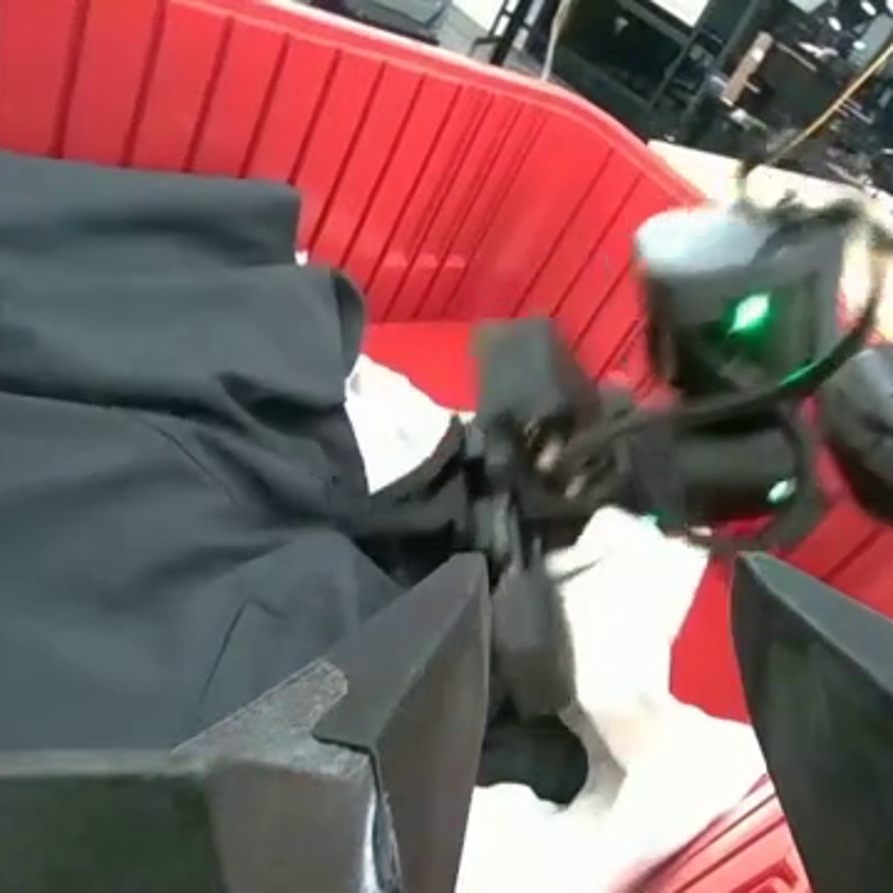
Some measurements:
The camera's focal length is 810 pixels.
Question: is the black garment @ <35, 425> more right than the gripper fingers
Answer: nope

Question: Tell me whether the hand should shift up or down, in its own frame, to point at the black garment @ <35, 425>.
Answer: down

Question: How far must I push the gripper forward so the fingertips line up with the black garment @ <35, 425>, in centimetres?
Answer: 15.1

